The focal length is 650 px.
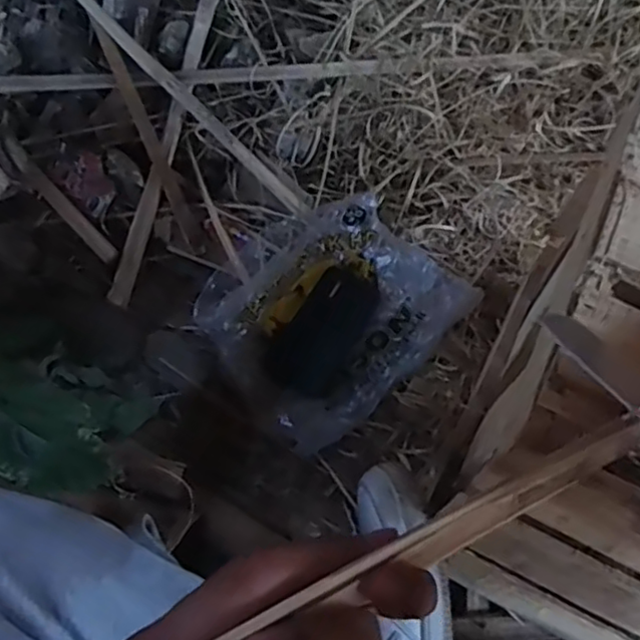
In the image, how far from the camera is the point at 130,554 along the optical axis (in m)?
0.541

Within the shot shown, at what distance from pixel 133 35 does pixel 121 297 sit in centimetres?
42.8

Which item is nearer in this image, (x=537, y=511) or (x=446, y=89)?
(x=537, y=511)

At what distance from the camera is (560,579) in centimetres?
49.0

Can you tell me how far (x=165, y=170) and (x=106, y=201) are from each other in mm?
91

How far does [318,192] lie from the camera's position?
90.5 cm

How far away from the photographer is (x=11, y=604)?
443mm

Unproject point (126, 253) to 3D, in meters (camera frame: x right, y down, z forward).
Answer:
(-0.249, -0.086, 0.834)

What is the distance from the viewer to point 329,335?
78.5cm

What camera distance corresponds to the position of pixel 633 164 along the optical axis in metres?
0.475

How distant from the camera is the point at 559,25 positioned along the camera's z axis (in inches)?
36.66

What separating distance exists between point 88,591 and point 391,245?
0.512m

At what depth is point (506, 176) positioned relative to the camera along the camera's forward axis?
86.5cm

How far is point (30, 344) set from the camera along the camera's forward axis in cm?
69.2

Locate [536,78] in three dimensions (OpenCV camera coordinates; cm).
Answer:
(30.5, -34.0, 91.2)

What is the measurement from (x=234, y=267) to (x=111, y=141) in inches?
10.53

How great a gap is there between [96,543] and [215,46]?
2.433 ft

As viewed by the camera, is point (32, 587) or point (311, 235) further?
point (311, 235)

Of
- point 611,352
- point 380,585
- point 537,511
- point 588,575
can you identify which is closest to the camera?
point 380,585

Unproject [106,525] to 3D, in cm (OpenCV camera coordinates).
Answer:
(-18.8, 18.1, 57.1)

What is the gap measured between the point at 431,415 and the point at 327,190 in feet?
1.182

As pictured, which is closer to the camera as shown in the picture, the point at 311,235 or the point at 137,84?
the point at 311,235

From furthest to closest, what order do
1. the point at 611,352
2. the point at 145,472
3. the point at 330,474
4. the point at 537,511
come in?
the point at 330,474 → the point at 145,472 → the point at 537,511 → the point at 611,352
